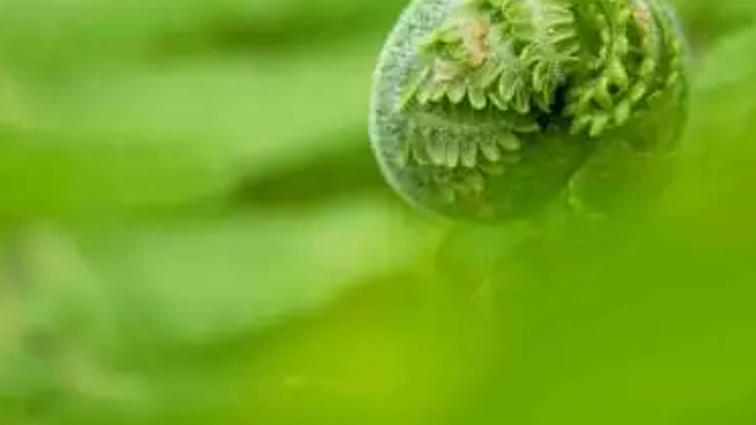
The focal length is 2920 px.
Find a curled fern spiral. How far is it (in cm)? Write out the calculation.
Pixel: (525, 78)
Endpoints: (374, 151), (667, 9)
Size in pixels = sqrt((667 - 374)^2 + (151 - 9)^2) = 326 px
True size ≈ 2.5 cm
Distance from the camera = focal length * true size / size in pixels = 2920 * 2.5 / 326 = 22.4 cm
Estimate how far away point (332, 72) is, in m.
0.28
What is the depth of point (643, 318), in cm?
17.6
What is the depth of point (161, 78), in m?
0.28
